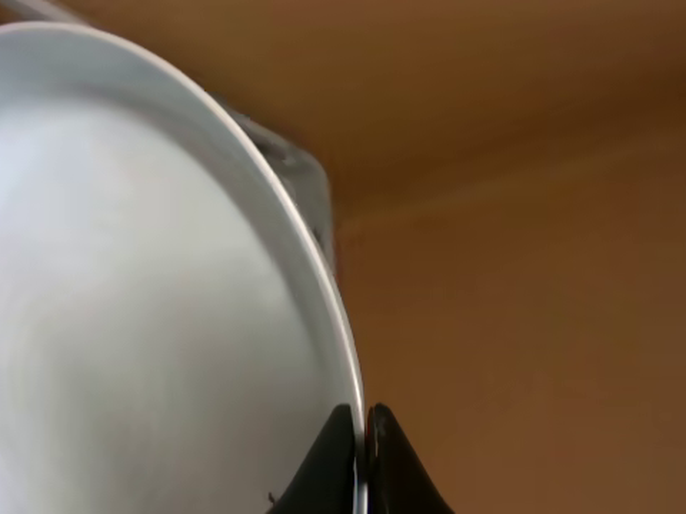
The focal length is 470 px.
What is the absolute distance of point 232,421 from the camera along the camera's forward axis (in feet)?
0.443

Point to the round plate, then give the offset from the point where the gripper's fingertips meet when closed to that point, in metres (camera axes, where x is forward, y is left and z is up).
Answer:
(122, 271), offset (0.049, 0.071, 0.030)

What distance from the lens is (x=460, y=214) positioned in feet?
1.820

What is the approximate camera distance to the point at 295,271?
0.126 metres

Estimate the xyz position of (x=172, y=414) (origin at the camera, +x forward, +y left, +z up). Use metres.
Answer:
(0.143, 0.052, -0.048)

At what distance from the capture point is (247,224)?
0.426 feet

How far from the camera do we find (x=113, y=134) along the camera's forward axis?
135 mm

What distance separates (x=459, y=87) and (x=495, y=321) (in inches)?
9.89

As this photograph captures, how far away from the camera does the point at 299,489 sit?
0.200 ft

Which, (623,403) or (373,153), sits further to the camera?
(373,153)

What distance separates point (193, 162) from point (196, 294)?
38 millimetres

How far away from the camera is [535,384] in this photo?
18.47 inches

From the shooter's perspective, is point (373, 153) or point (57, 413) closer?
point (57, 413)

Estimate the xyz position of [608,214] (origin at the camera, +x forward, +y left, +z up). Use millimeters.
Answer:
(469, -276, 44)

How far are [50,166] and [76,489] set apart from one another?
0.334 ft

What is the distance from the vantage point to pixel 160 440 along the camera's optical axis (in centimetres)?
14.4

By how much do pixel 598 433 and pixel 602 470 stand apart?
0.032 m

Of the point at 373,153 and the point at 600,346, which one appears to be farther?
the point at 373,153
